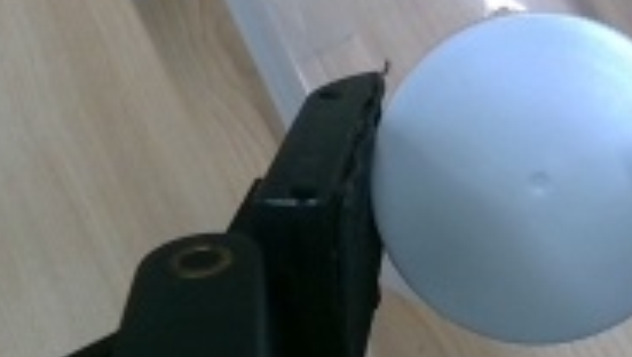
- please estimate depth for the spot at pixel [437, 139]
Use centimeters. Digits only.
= 8.6
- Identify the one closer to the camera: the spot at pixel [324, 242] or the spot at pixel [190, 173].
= spot at pixel [324, 242]
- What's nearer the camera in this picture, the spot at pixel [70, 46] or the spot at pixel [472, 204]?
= spot at pixel [472, 204]
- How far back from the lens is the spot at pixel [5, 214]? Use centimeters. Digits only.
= 29.9
